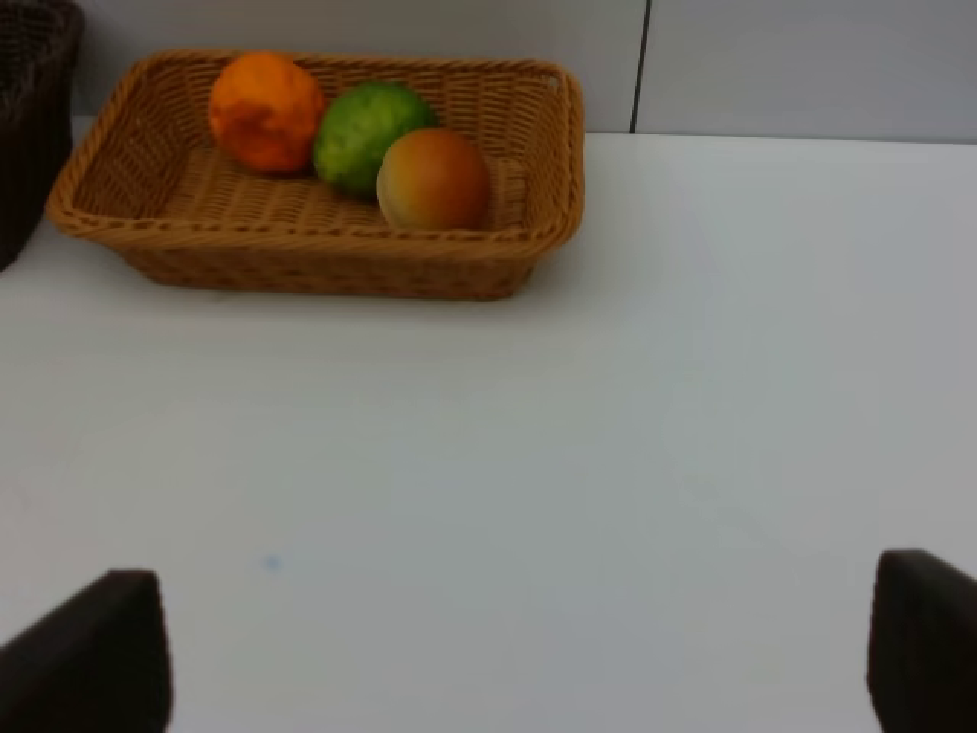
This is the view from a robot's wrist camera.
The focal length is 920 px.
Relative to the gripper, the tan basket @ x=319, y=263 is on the left.
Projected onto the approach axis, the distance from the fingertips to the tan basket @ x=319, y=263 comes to 40.8 centimetres.
